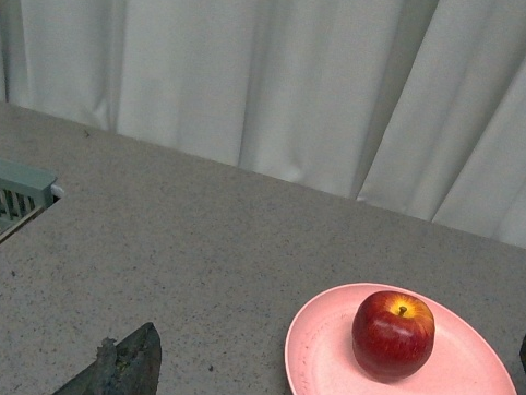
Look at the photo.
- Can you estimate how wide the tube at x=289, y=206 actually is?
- I don't see any tube in this image.
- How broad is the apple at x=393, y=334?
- Maybe 7 cm.
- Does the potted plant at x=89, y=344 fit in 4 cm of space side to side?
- There isn't a potted plant in this view.
